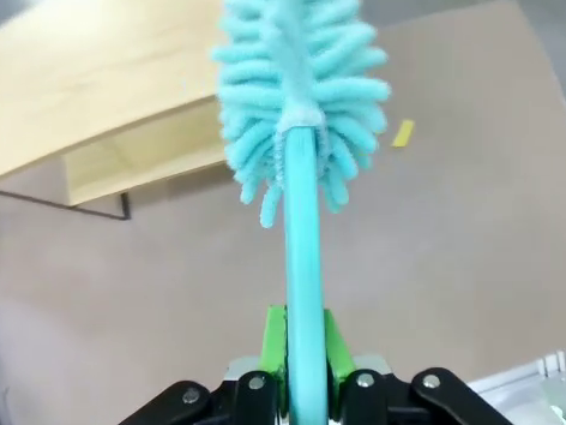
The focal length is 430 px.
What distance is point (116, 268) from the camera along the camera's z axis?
2.396 feet

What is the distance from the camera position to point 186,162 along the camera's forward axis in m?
0.548

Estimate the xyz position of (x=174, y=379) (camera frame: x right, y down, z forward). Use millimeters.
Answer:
(-186, 288, 691)

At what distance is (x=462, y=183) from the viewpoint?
63.4 cm

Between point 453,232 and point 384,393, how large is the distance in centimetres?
58.0

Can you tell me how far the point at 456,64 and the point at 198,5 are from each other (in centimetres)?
46.7

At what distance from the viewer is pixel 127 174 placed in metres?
0.563

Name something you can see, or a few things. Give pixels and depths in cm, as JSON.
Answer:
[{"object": "shelf", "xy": [91, 64], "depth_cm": 38.6}]

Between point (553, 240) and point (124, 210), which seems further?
point (124, 210)

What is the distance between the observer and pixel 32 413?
2.441 feet

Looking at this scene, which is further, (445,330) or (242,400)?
(445,330)

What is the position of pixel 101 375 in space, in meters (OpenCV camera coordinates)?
(-0.337, 0.304, 0.719)

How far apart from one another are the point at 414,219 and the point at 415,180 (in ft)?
0.196

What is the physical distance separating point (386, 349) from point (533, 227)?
0.301 m

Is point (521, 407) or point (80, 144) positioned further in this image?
point (521, 407)

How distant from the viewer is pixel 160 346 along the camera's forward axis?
702 millimetres

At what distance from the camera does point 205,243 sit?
2.305 ft

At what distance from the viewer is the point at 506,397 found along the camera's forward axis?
2.237 ft
